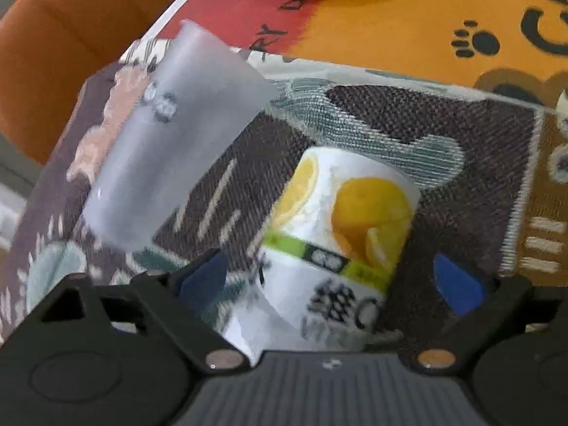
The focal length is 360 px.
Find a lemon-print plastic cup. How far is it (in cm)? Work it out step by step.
Pixel: (341, 221)
Edge pixels: (265, 236), (393, 277)
Size in pixels = sqrt((393 - 265)**2 + (277 - 236)**2) = 134 px
Actual size ~ 5.7 cm
Distance = focal length * actual size / size in pixels = 360 * 5.7 / 134 = 15.3 cm
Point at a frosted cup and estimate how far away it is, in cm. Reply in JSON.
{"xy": [203, 93], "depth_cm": 20.0}
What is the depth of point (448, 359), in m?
0.060
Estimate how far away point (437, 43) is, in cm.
26.6
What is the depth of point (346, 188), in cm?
14.4
